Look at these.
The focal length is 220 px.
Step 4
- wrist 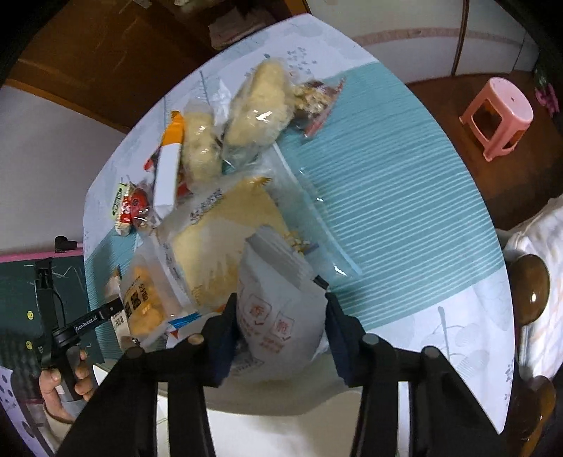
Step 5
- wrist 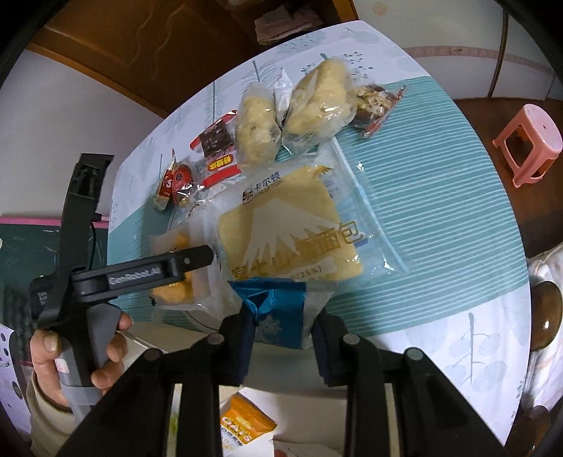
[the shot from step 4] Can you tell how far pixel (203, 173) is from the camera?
174 mm.

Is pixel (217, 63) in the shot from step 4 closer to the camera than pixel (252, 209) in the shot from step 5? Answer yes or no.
No.

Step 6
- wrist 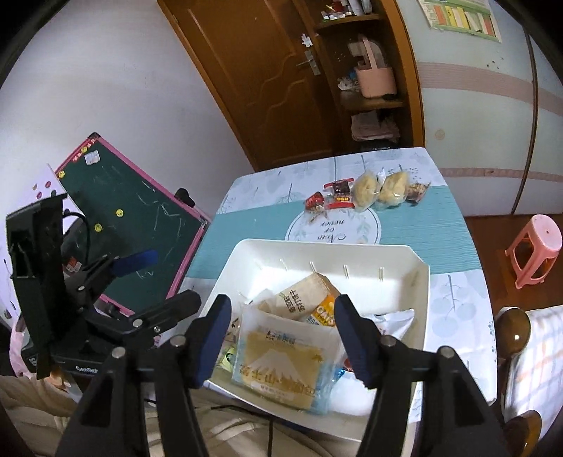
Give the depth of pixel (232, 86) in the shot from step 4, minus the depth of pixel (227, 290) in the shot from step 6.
-143 mm.

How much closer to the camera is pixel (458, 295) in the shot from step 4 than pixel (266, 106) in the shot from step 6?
1236 mm.

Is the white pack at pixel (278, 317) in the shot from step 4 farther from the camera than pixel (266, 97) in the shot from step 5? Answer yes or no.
No.

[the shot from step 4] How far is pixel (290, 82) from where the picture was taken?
145 mm.

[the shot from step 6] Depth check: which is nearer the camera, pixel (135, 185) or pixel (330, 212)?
Pixel (330, 212).

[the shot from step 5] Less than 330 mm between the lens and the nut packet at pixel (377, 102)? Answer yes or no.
Yes.

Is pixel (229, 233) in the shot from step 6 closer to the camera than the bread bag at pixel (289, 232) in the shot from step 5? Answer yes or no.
No.

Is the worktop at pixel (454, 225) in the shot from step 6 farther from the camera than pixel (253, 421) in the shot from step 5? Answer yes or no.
Yes.

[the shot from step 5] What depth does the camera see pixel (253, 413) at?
159 mm.

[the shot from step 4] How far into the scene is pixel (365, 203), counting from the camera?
147 mm.

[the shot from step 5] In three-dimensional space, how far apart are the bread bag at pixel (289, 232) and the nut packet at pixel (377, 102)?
129 mm.

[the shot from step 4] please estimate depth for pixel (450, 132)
638 mm.

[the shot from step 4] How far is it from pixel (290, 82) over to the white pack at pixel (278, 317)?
177 mm.

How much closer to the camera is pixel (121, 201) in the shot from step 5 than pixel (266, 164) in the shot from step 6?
1409 mm.

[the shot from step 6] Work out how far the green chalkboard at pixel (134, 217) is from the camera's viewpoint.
660 mm.

